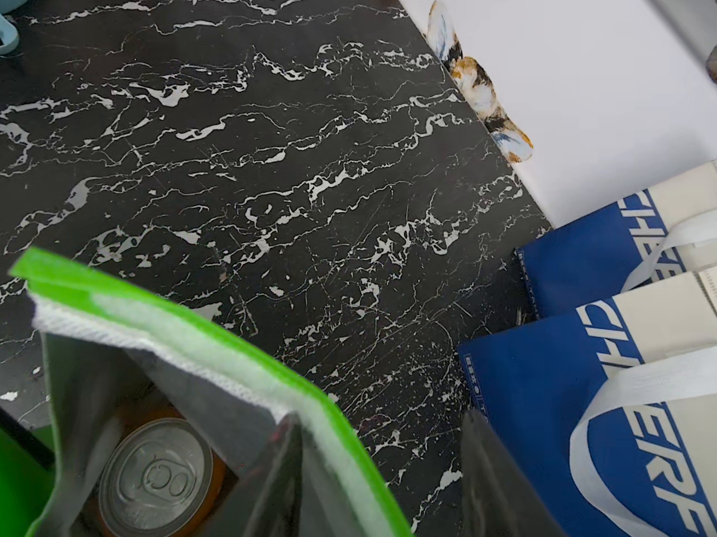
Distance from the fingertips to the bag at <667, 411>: 0.275 meters.
